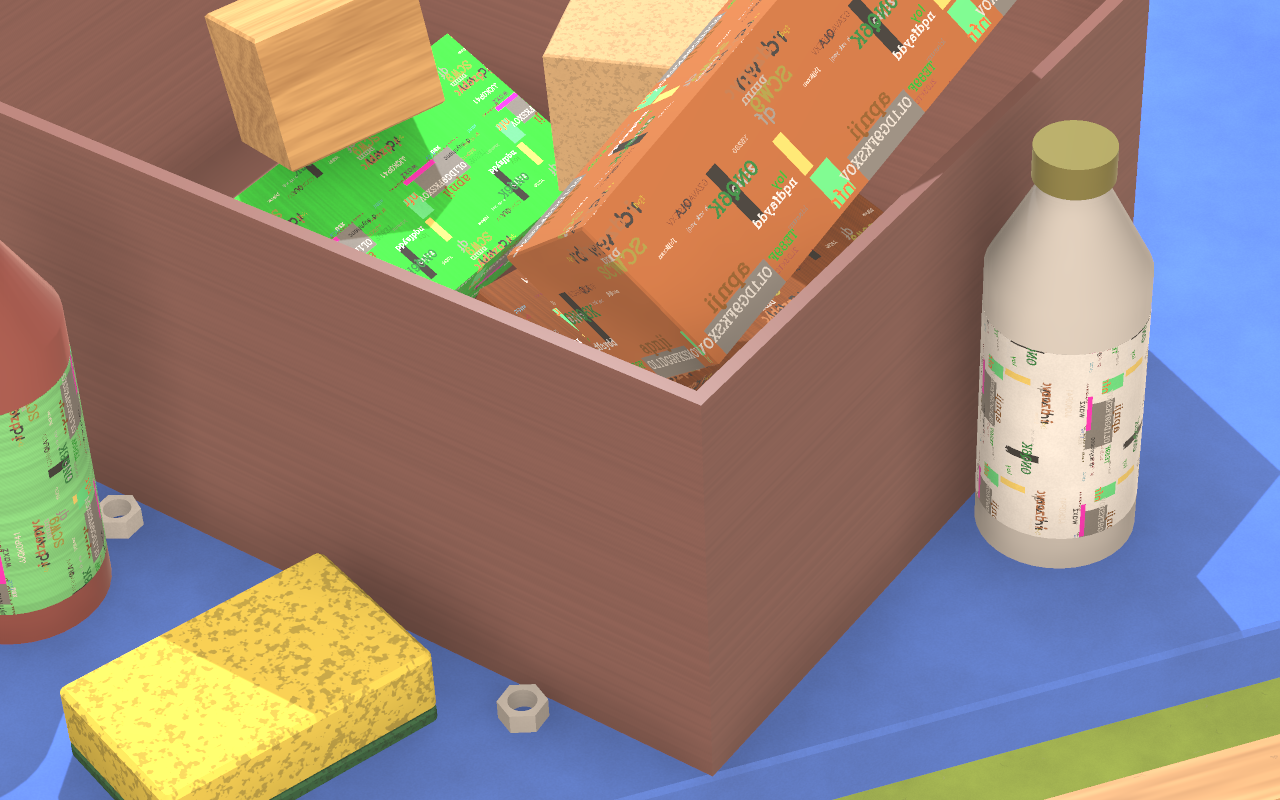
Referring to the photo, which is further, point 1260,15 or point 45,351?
point 1260,15

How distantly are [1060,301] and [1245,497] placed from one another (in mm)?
152

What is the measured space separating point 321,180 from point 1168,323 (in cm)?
34.9

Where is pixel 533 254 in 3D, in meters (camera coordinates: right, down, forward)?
(-0.036, -0.049, 1.130)

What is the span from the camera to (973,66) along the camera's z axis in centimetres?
131.7

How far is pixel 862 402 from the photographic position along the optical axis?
116.3 centimetres

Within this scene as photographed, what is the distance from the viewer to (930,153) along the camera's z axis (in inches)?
53.41

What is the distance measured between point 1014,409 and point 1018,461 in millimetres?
24

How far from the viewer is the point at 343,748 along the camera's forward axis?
1169 mm

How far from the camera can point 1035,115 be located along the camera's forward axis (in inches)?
47.30

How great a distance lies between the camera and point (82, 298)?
4.059 feet

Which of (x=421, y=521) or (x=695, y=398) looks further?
(x=421, y=521)

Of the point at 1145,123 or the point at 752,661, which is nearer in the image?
the point at 752,661

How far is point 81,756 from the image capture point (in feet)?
3.87

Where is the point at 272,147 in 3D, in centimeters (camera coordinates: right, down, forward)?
(-14.7, -10.1, 132.8)

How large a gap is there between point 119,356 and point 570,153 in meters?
0.19

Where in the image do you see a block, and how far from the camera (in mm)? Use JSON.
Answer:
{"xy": [322, 72], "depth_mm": 1314}

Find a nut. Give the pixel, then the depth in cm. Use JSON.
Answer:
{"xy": [123, 509], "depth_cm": 128.5}

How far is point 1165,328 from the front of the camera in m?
1.35
